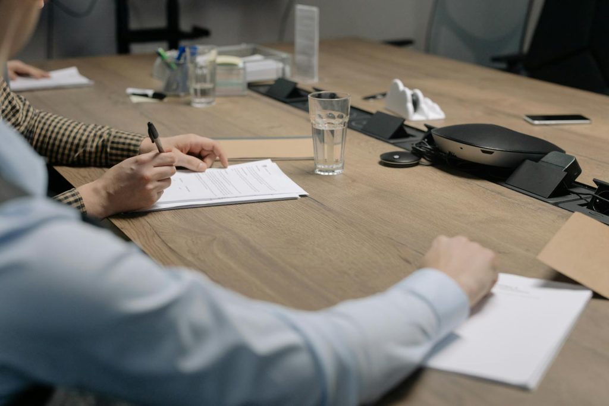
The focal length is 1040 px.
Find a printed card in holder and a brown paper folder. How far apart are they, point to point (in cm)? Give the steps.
Printed card in holder: at (306, 43), depth ~ 232.3 cm
Brown paper folder: at (268, 148), depth ~ 175.4 cm
Gap in the image plane ~ 27.4 cm
Depth gap = 232.3 - 175.4 = 56.9 cm
Distance = sqrt(gap in the image plane**2 + depth gap**2) = sqrt(27.4**2 + 56.9**2) = 63.2 cm
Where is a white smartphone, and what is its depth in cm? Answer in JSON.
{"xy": [557, 119], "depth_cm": 194.9}
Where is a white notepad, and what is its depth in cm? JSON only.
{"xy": [228, 186], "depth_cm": 158.9}
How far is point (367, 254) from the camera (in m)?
1.374
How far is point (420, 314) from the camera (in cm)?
116.5
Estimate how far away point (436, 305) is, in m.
1.182
